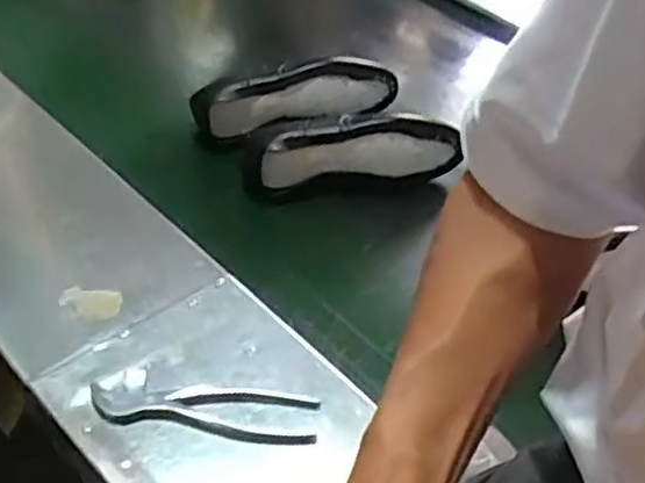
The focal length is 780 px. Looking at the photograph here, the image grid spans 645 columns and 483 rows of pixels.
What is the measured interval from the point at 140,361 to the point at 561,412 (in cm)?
44.1

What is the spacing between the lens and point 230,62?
1.92 metres

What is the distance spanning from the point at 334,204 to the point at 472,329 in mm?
591

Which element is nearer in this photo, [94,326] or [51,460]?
[94,326]

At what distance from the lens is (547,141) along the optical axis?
373 millimetres

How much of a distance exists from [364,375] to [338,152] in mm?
296

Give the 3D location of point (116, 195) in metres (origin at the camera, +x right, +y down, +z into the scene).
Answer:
(-0.237, -0.053, 0.898)

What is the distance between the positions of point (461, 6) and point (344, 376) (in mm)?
911

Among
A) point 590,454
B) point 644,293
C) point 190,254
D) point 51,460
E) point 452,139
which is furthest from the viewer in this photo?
point 51,460

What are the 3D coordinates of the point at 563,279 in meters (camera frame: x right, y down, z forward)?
(0.128, 0.020, 0.413)

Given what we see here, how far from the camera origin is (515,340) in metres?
0.39

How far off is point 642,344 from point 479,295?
3.86 inches

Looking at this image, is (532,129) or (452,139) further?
(452,139)

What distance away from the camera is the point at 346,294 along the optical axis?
2.724ft

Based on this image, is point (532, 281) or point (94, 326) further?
point (94, 326)

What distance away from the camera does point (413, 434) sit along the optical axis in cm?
35.4

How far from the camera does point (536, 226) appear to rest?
15.77 inches

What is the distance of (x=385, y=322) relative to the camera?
2.665 ft

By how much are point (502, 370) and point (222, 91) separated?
69.4 cm

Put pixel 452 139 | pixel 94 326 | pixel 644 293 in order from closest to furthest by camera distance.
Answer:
pixel 644 293
pixel 94 326
pixel 452 139

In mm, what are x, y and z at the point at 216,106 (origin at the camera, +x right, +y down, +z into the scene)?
(-135, -173, 993)

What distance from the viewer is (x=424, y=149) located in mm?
975

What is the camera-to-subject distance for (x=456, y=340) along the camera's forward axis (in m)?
0.38
